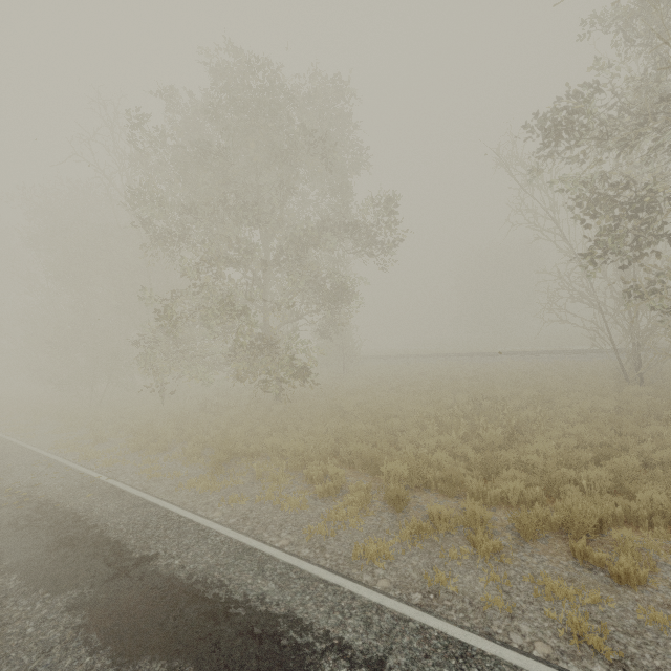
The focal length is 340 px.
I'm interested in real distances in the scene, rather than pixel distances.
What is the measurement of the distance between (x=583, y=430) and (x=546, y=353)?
1918cm

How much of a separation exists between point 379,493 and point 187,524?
406cm

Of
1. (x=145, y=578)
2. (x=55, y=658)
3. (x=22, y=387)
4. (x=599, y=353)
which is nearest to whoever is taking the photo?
(x=55, y=658)

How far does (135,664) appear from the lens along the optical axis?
146 inches

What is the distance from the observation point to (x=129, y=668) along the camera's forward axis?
3676 mm

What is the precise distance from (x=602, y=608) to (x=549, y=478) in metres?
3.50

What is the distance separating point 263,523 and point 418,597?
11.1 ft

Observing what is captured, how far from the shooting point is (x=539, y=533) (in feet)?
19.2

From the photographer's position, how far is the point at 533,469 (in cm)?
816

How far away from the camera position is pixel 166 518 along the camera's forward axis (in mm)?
6938

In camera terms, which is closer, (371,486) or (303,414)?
(371,486)

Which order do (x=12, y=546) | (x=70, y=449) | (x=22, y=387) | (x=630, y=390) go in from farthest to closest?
(x=22, y=387) > (x=630, y=390) > (x=70, y=449) > (x=12, y=546)

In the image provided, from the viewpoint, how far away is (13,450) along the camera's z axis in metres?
12.7

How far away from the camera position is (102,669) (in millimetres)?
3686

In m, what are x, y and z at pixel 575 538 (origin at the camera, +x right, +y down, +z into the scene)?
(4.02, 3.41, 5.63)

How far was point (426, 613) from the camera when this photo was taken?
4.22 meters

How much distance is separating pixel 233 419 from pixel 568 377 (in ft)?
57.5

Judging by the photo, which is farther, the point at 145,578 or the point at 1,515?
the point at 1,515

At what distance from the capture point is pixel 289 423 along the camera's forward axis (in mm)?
13734

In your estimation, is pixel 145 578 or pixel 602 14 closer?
pixel 145 578

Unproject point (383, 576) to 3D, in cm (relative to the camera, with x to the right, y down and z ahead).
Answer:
(72, 364, 508)

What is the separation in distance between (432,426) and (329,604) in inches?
290
